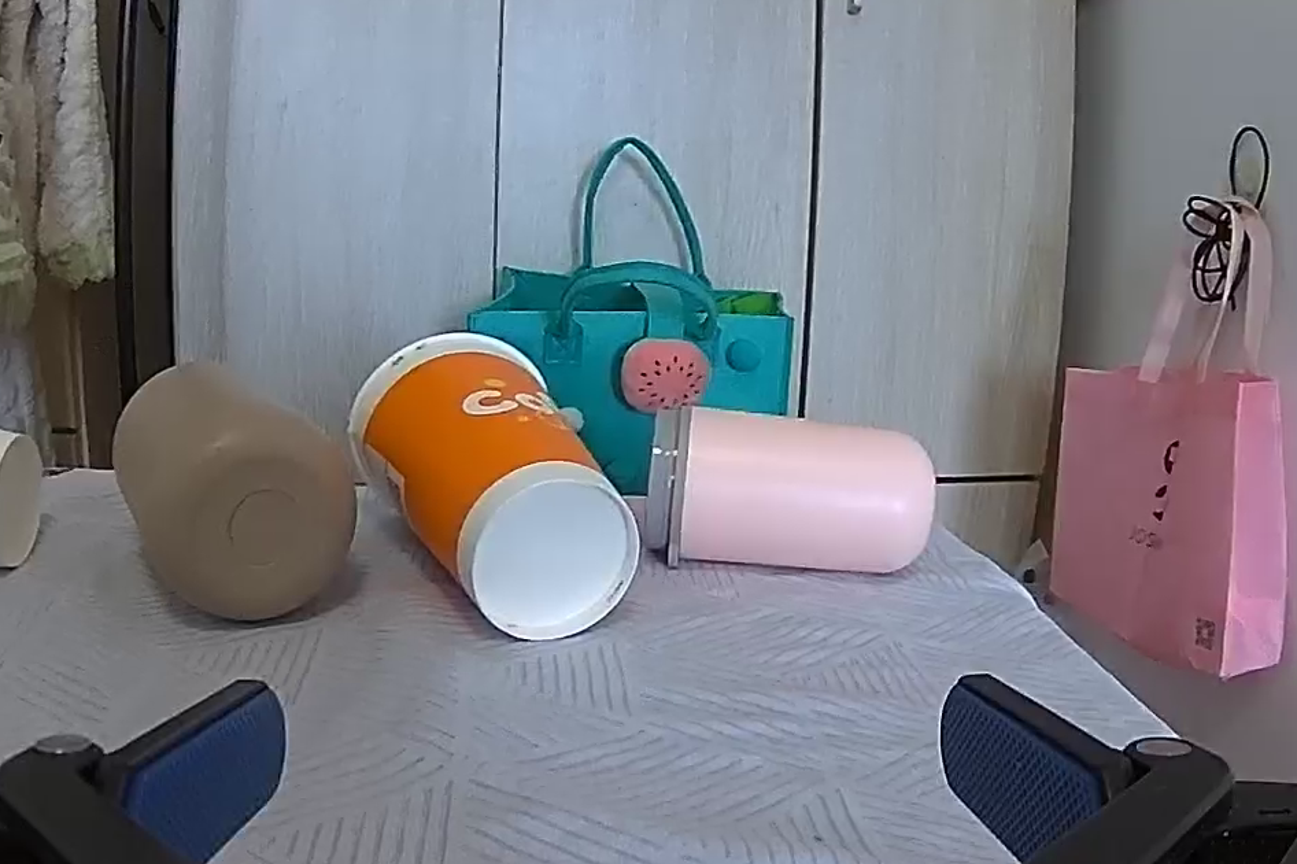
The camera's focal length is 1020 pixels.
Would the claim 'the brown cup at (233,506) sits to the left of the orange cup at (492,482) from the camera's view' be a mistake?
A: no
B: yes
A
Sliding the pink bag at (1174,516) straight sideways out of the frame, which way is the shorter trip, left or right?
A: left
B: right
B
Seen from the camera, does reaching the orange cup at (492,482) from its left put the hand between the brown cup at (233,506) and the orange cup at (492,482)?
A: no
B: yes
B
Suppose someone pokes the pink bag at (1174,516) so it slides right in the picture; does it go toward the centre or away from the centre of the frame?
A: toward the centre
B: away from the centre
B
